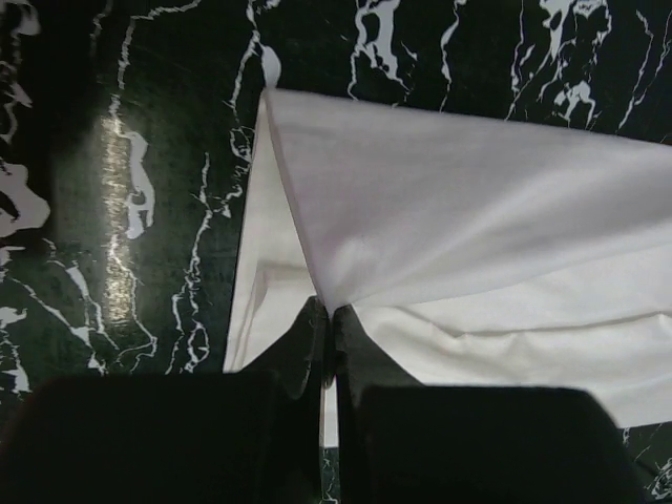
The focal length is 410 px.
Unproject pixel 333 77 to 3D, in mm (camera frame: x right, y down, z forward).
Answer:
(-2, -88, 201)

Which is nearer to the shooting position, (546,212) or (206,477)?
(206,477)

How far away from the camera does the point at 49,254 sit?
19.7 cm

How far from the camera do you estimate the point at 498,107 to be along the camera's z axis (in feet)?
0.756

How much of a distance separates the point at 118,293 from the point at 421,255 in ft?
0.540

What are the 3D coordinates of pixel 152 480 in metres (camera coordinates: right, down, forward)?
(-0.013, 0.016, 0.029)

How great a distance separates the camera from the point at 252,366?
84 mm

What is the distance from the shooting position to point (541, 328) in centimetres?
29.7

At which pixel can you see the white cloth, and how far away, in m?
(473, 210), 0.231 m

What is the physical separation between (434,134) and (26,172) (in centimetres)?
19.7

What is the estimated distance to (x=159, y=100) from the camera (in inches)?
7.27

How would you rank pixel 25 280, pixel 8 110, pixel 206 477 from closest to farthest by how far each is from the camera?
pixel 206 477, pixel 8 110, pixel 25 280

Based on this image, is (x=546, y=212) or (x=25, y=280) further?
(x=546, y=212)

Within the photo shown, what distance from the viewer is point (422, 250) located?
0.231 m

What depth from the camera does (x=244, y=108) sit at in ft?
0.641

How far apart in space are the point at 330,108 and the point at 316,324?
0.425ft

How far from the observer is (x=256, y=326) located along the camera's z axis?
0.236 m

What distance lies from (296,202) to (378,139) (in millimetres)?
54
